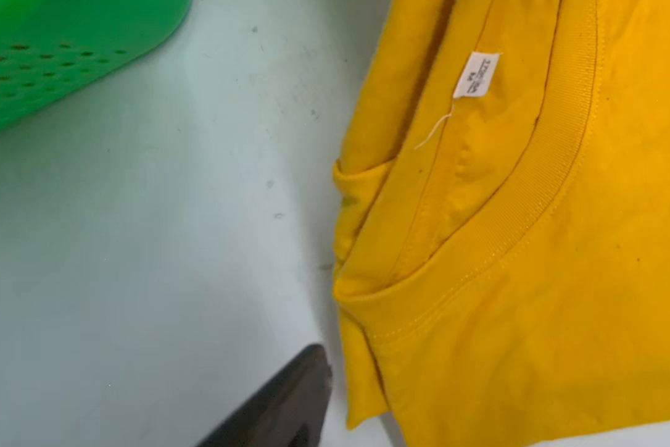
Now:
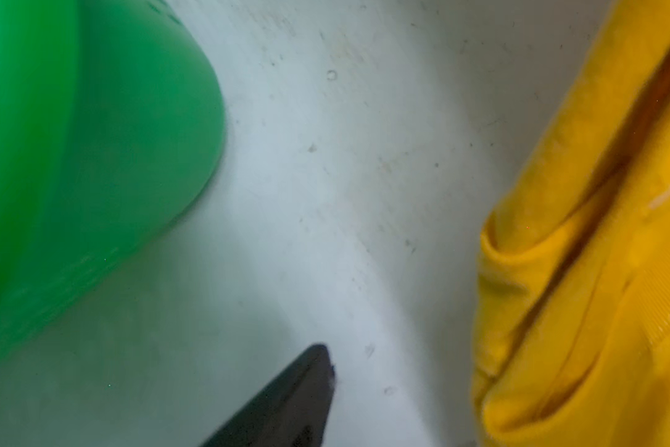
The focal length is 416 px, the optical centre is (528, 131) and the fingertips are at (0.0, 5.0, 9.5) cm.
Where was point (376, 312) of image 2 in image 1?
[280, 157]
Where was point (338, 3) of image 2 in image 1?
out of view
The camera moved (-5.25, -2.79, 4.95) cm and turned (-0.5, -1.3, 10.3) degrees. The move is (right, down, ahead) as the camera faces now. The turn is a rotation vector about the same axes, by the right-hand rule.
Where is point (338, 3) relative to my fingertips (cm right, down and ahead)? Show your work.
Match in image 1: out of view, so can't triangulate
Depth ≈ 14.6 cm
Right of the camera ≈ -6.7 cm
Down from the camera ≈ -4.2 cm
Offset = (right, down, depth) − fingertips = (-6.7, -4.2, 14.6) − (0.0, 5.0, 9.5) = (-6.7, -9.2, 5.1) cm
Between the fingers? no
